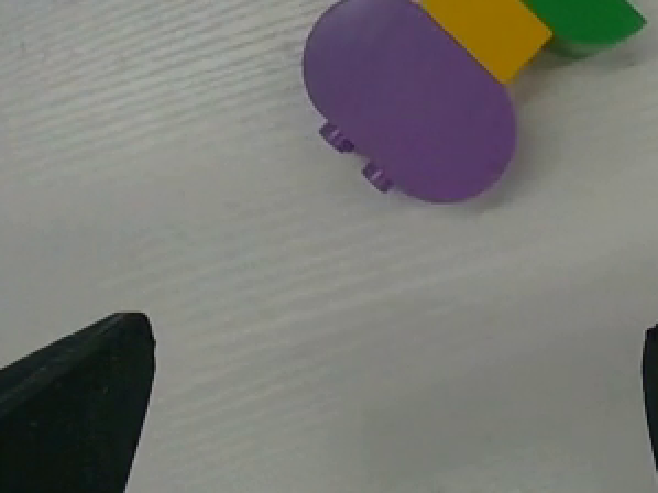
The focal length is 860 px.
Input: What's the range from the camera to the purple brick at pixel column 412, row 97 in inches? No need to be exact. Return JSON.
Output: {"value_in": 9}
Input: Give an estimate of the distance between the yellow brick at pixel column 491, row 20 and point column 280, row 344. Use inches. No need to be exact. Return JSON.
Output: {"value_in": 5}
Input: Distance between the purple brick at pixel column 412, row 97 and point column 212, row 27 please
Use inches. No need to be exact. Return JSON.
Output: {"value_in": 3}
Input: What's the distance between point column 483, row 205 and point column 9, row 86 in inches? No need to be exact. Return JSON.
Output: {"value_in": 6}
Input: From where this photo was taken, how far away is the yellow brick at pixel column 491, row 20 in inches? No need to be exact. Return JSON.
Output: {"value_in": 9}
